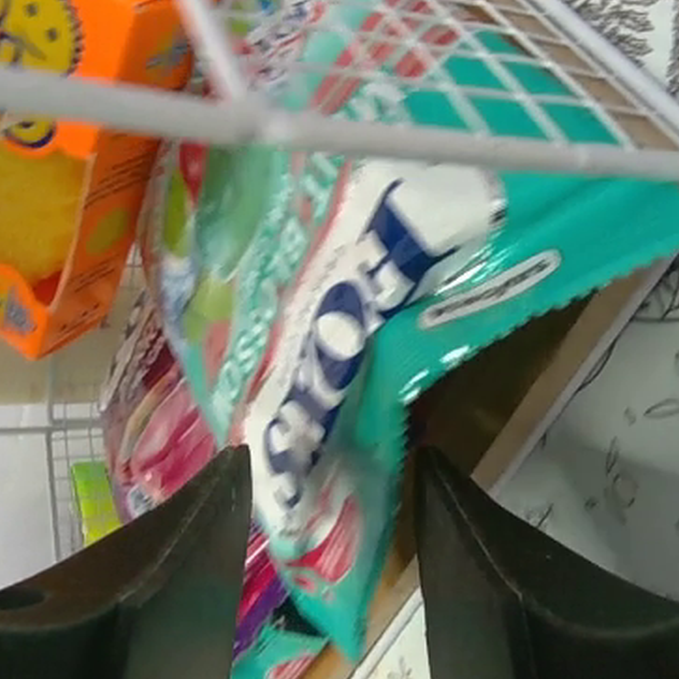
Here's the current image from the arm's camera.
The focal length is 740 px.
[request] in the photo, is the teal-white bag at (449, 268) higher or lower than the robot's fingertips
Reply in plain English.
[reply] The teal-white bag at (449, 268) is higher in the photo.
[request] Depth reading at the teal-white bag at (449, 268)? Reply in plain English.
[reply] I'd estimate 12.3 cm.
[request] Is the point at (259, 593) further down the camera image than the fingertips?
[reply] Yes.
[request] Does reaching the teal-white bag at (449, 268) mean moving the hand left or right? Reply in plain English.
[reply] From what I can see, right.
